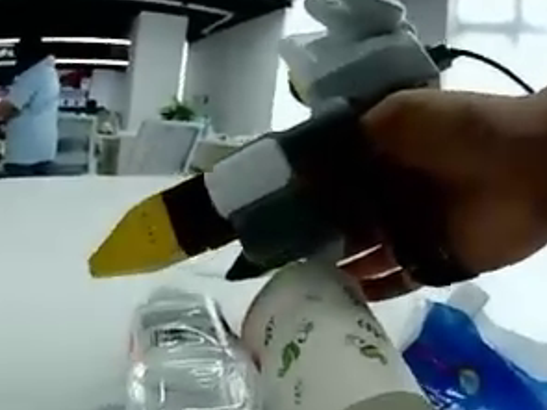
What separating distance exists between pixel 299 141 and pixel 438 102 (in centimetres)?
5.7

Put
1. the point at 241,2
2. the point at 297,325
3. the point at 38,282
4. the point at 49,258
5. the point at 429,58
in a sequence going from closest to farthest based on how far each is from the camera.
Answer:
the point at 297,325, the point at 429,58, the point at 38,282, the point at 49,258, the point at 241,2

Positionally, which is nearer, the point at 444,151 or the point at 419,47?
the point at 444,151

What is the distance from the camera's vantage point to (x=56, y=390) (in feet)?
0.551

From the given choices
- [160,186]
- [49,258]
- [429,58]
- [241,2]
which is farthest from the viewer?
[241,2]

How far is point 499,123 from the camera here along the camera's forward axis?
125 millimetres

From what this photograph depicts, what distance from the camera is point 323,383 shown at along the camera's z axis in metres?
0.113

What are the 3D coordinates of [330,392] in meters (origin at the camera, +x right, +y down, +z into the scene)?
(0.019, 0.055, 0.109)

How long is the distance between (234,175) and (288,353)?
0.066 m

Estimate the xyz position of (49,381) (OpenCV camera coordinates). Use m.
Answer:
(-0.123, 0.093, 0.174)

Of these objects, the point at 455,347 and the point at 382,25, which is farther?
the point at 455,347

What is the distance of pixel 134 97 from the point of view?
5329mm

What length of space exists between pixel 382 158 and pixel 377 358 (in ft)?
0.235

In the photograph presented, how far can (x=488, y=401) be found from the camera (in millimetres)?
175

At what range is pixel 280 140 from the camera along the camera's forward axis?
0.142 m

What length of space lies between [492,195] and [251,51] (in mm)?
5431

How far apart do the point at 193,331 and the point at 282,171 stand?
75mm

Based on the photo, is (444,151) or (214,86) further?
(214,86)

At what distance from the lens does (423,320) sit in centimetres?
19.6

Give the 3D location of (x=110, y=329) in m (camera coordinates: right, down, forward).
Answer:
(-0.111, 0.083, 0.241)

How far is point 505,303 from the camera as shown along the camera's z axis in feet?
1.584

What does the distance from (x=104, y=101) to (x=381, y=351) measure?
6.329m

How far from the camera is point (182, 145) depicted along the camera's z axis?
2.277 m
